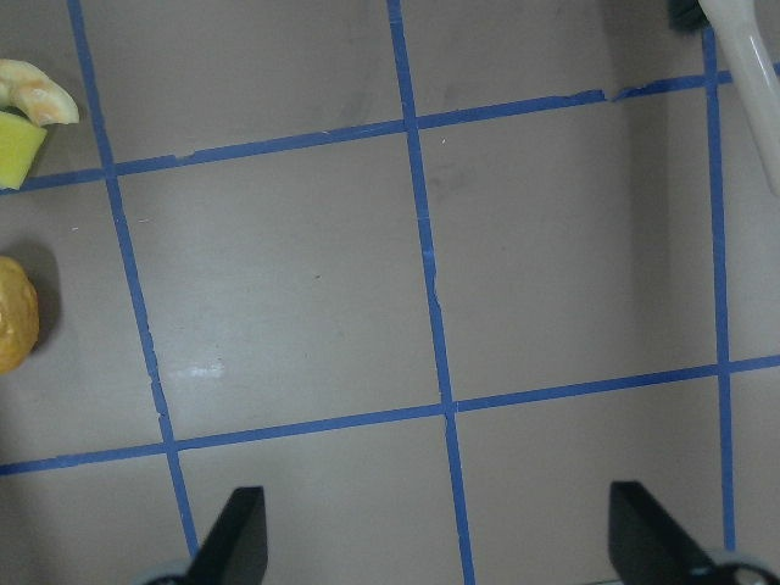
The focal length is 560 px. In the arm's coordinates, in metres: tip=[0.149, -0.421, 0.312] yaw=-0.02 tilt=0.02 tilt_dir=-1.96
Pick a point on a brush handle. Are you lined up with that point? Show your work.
Brush handle: at (757, 78)
Spot straight below the gripper: (411, 318)
Gap right in the image ≈ 0.233 m
Gap up in the image ≈ 0.172 m
Image right, in the arm's axes = (cos(yaw), sin(yaw)) = (cos(-0.02), sin(-0.02)) = (1.000, -0.020)
Image up, in the arm's axes = (-sin(yaw), cos(yaw)) = (0.020, 1.000)
Move = gap right × image right + gap up × image up = 0.233 × (1.000, -0.020) + 0.172 × (0.020, 1.000) = (0.236, 0.167) m
Target = tip + move = (0.149, -0.421) + (0.236, 0.167) = (0.385, -0.254) m
Distance to move = √(0.236² + 0.167²) = 0.289 m
Lined up (within 0.02 m)? 0.289 ≥ 0.02, so no
